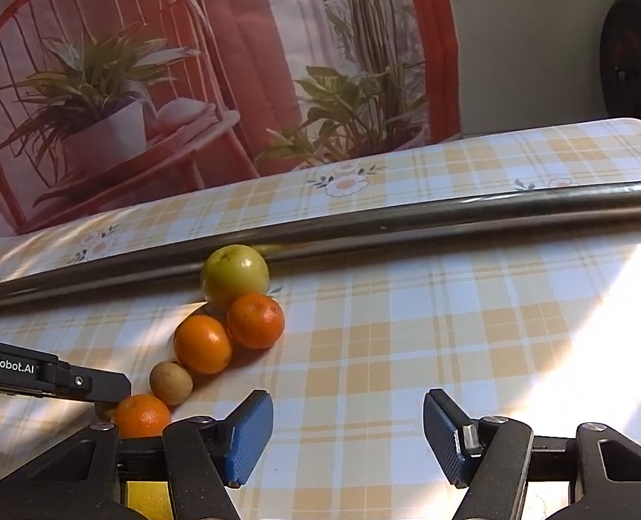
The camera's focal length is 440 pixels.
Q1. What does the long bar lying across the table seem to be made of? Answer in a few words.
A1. Shiny metal

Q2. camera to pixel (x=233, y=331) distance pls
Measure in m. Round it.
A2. 0.27 metres

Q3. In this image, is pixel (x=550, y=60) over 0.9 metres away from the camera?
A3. Yes

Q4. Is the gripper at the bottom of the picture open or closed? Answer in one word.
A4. Open

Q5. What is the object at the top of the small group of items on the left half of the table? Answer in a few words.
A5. A greenish-yellow apple

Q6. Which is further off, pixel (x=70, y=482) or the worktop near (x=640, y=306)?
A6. The worktop near (x=640, y=306)

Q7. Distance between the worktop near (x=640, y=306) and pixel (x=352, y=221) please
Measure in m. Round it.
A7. 0.20 metres

